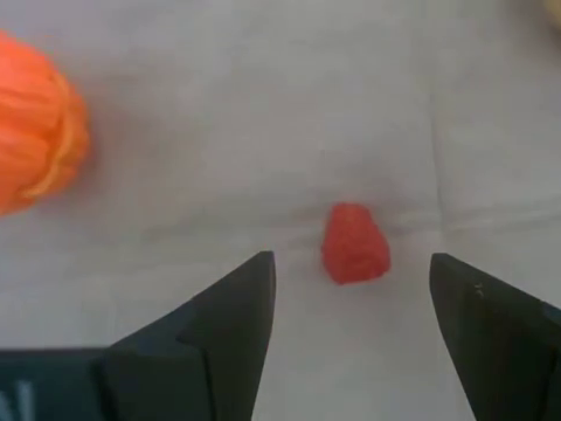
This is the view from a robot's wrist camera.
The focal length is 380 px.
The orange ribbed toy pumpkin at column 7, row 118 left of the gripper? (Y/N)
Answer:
Y
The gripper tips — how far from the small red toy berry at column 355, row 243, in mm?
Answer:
That's about 16 millimetres.
